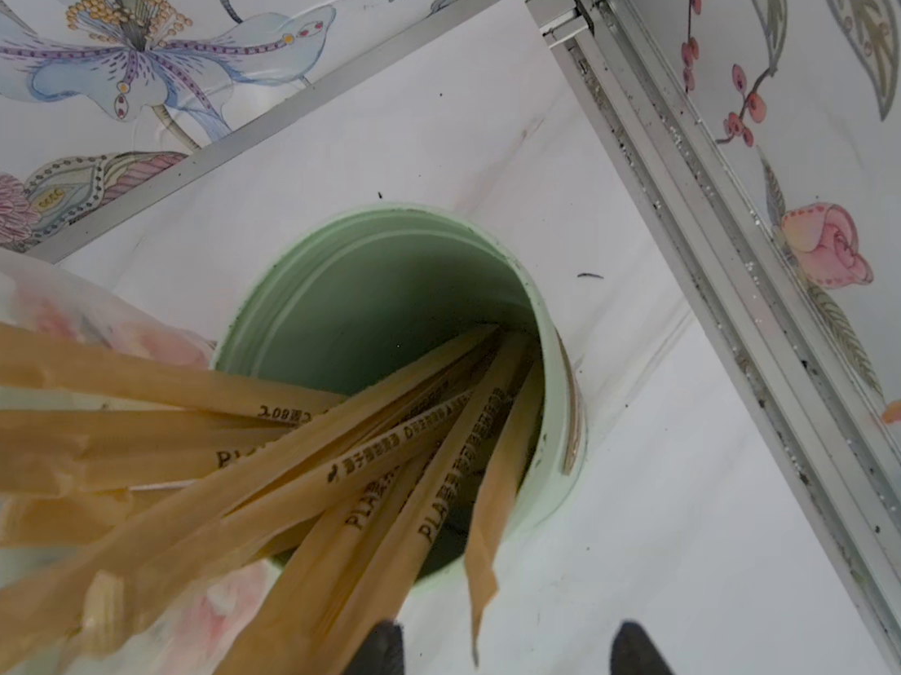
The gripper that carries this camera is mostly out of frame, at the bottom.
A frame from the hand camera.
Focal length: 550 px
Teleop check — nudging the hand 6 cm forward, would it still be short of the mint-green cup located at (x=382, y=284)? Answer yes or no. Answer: yes
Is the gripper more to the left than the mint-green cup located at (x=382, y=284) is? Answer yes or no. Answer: no
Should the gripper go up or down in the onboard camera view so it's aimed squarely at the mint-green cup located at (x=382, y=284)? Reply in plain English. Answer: As shown by the wrist cam, the gripper reaches the mint-green cup located at (x=382, y=284) in aim by moving up.
